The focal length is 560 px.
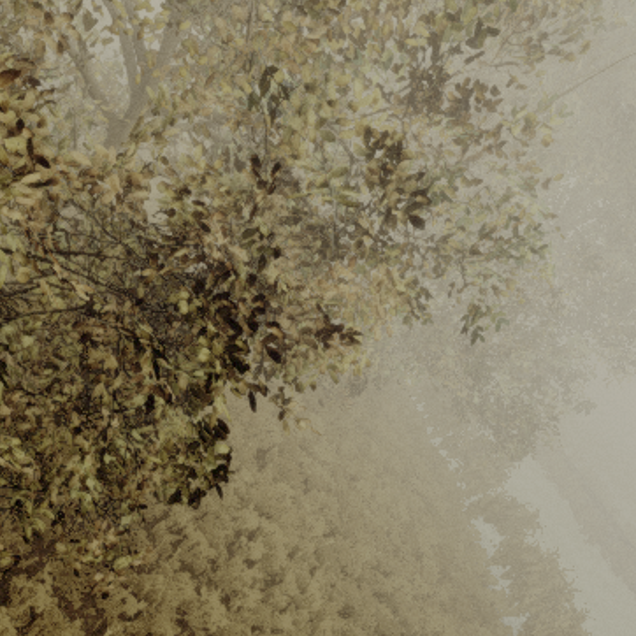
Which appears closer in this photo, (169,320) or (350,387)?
(169,320)

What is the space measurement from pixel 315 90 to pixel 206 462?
2755mm

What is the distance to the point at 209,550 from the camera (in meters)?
9.26

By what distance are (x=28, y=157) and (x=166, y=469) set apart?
150 inches

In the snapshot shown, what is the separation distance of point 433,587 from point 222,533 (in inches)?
301

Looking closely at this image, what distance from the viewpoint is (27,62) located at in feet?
11.8

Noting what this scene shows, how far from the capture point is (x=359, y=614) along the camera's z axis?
36.6 ft

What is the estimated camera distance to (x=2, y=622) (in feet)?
18.7

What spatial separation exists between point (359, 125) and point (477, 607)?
610 inches

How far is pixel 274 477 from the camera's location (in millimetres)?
12199

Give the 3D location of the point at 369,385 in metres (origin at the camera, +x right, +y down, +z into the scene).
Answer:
(1.71, 2.44, 19.92)

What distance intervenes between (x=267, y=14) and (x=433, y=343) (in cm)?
1469

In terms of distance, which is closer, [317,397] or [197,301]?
[197,301]

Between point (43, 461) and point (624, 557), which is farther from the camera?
point (624, 557)

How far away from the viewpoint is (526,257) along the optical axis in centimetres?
669

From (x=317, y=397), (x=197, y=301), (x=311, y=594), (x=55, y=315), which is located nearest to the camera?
(x=197, y=301)

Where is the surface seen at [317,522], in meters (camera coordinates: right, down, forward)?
(-0.06, 4.47, 11.95)

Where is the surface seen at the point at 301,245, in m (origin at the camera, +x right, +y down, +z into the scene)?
(-0.23, -0.81, 6.54)

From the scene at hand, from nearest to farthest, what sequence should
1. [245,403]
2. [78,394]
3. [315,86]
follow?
[315,86], [78,394], [245,403]

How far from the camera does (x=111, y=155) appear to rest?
3.45 meters

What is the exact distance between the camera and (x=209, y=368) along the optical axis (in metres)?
3.66

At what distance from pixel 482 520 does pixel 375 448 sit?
25.1ft
